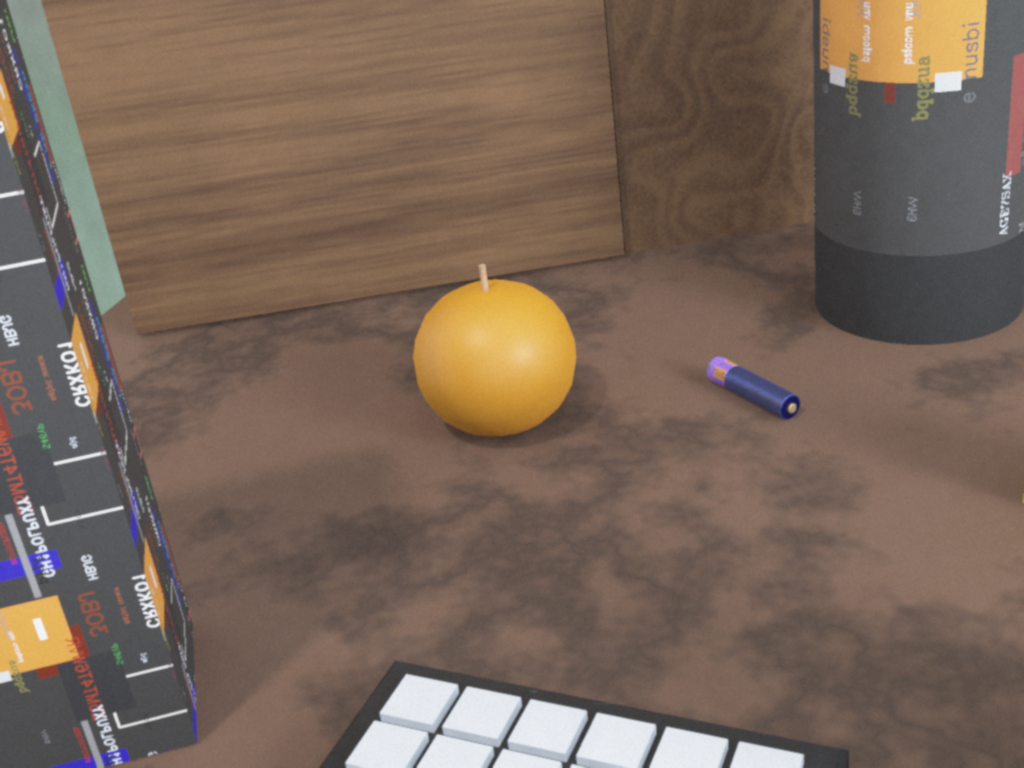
The distance between the lens and the battery seen at column 754, row 388 is 49 centimeters.
The surface at column 945, row 405 appears at a camera distance of 48 centimeters.
The camera's distance to the surface at column 946, row 258 comes out to 51 centimeters.
The scene depth at the surface at column 387, row 32 is 57 centimeters.
The depth of the surface at column 823, row 177 is 53 centimeters.
